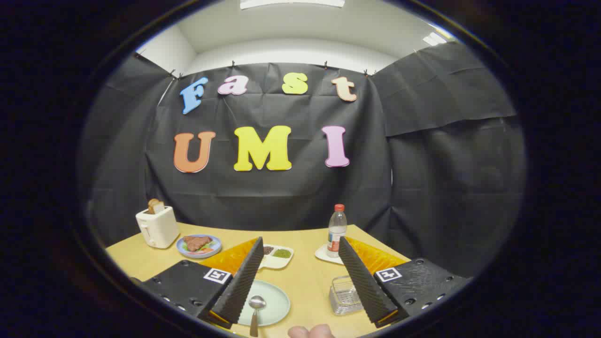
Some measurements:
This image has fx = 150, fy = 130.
(1) What's the z-distance of the pale wooden worktop at (305, 277) from the camera? Answer in a sentence.
Solution: That's 13.6 inches.
(2) what is distance of the spot at (290, 132) to the camera
Tell me briefly.
Solution: About 37.3 inches from the camera.
(3) Distance between the spot at (202, 229) and the small white saucer at (322, 255) please
Tell me briefly.
Solution: Best guess: 25.1 inches.
(4) Depth estimate for the white divided dish at (277, 256), please. Answer in a sentence.
Solution: It's roughly 18.1 inches from the lens.
(5) Which has the larger depth value, the spot at (202, 229) or the spot at (314, 271)? Tell me briefly.
Solution: The spot at (202, 229), by depth.
